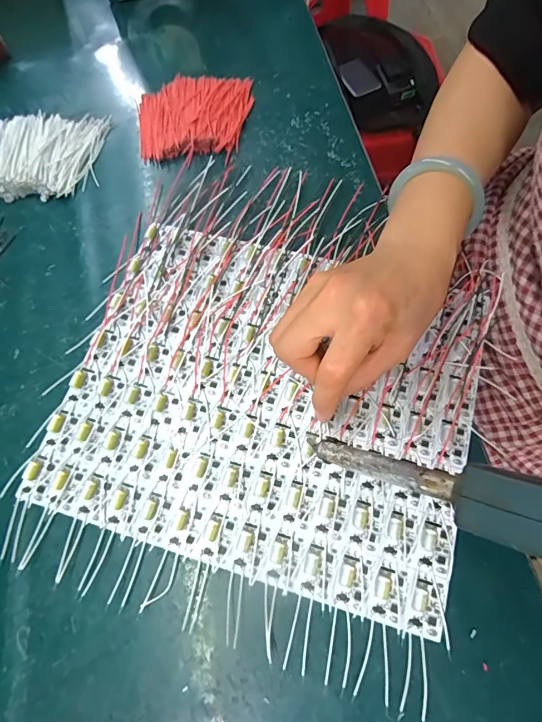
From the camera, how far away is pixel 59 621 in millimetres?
250

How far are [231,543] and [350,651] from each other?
0.307ft

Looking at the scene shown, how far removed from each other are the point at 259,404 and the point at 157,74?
0.386 metres

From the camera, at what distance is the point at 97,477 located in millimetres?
282

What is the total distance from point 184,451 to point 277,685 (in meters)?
0.151

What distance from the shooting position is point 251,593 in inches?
9.75

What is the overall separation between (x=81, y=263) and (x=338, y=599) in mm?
327

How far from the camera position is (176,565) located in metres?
0.258

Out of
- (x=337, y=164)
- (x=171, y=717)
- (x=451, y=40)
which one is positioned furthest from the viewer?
(x=451, y=40)

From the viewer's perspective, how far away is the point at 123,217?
0.371m

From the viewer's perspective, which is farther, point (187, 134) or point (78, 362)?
point (187, 134)

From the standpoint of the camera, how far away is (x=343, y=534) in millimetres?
258

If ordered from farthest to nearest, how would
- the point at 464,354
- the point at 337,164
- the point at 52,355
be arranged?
the point at 337,164, the point at 52,355, the point at 464,354

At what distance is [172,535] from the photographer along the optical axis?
264 mm

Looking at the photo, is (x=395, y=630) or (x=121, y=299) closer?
(x=395, y=630)

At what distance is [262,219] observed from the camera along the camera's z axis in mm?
354

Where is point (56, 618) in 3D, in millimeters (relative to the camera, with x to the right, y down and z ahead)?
(-132, 160, 251)

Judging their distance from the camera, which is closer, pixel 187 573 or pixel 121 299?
pixel 187 573

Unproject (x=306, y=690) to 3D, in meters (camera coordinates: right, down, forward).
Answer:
(0.021, 0.190, 0.226)

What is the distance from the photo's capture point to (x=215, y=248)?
34.7 centimetres

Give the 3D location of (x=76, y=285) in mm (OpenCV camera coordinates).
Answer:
(-162, -62, 347)

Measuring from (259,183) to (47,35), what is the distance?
0.323 metres

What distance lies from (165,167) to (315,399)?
0.275 meters
